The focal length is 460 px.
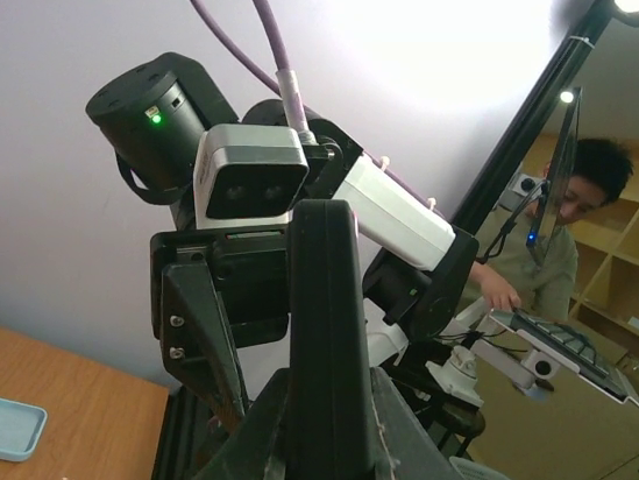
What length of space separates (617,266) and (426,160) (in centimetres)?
365.2

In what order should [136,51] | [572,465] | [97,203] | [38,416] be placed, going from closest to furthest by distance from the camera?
1. [38,416]
2. [136,51]
3. [97,203]
4. [572,465]

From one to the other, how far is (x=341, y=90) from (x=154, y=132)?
0.498 m

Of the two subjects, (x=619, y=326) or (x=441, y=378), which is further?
(x=619, y=326)

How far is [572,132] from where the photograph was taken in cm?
62.2

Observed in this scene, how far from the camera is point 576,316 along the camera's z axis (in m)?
3.657

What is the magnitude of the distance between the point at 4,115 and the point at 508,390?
3313mm

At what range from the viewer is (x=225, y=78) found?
67.6 cm

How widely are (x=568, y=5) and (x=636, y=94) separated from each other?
333.0 cm

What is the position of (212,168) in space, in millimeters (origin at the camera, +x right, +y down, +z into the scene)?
(-44, -29, 186)

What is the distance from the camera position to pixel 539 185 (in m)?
0.738

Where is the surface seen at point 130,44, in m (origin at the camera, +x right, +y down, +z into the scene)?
(-0.267, -0.277, 0.636)

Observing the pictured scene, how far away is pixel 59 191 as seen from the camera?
674 mm

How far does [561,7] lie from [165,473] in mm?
927

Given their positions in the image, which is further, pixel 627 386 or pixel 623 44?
pixel 623 44

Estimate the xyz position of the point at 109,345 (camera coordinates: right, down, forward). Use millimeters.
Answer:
(-344, 173, 750)

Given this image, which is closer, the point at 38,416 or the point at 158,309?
the point at 158,309

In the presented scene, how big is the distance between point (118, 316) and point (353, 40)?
57.5cm

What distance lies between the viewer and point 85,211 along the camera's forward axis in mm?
689

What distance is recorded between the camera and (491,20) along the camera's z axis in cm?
72.3

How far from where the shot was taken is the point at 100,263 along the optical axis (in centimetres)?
71.4

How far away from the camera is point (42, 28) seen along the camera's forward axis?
612 mm

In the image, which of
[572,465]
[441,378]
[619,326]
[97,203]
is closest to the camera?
[97,203]
